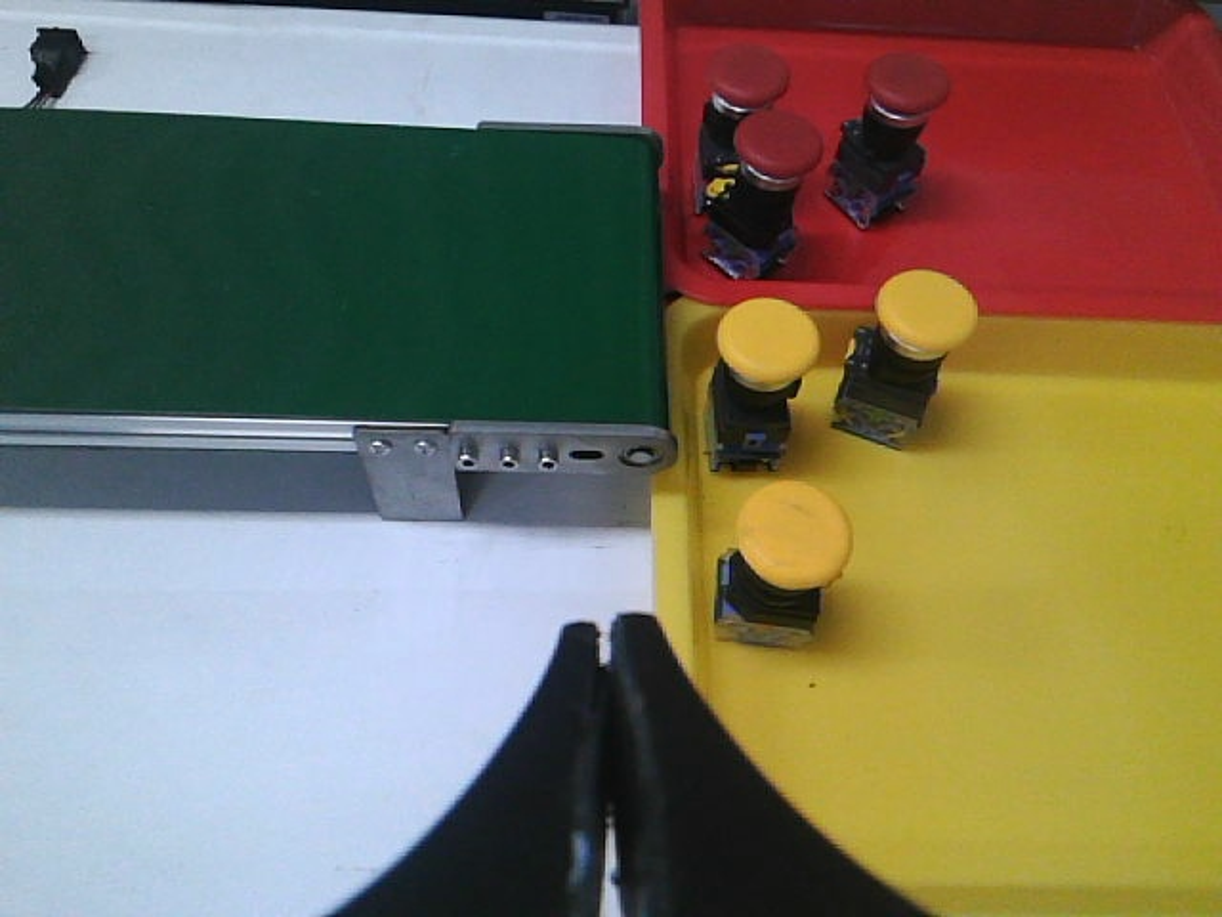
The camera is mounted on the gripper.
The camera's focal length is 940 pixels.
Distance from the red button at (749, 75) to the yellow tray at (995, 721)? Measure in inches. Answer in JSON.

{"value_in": 11.2}

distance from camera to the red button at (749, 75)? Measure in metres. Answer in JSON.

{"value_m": 0.417}

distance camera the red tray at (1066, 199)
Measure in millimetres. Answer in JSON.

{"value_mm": 493}

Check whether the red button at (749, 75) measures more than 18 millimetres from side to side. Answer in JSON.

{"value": true}

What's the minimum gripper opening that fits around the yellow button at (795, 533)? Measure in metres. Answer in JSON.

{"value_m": 0.036}

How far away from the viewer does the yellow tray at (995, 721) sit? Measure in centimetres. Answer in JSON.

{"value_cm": 34.8}

